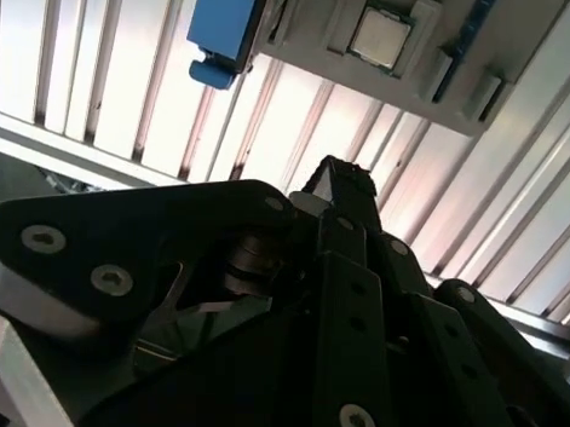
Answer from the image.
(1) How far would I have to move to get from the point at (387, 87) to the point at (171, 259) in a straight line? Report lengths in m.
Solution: 0.283 metres
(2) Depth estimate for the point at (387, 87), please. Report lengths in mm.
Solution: 341 millimetres
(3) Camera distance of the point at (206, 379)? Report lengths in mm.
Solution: 69 millimetres
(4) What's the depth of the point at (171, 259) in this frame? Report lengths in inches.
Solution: 3.7 inches
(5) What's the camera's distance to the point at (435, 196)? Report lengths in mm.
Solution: 393 millimetres
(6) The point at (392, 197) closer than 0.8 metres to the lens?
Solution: Yes
